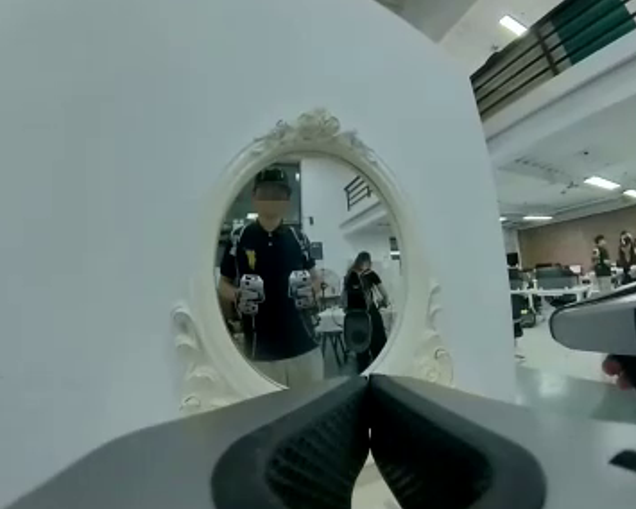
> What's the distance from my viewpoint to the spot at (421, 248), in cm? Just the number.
69.7
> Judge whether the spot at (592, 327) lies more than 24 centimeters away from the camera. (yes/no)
No.
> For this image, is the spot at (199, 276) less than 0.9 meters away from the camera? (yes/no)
Yes.
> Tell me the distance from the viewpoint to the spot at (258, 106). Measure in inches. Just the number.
25.3
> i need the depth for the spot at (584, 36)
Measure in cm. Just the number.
153.3
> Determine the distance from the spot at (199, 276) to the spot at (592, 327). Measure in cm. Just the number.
58.7
